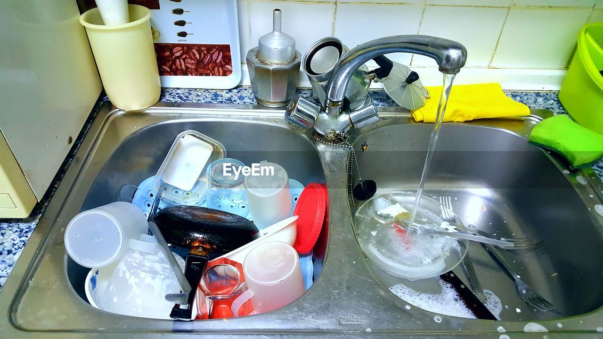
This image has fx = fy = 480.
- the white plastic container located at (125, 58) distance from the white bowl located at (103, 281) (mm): 287
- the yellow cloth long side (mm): 173
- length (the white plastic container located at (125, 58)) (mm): 145
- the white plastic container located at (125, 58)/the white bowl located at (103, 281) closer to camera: white bowl
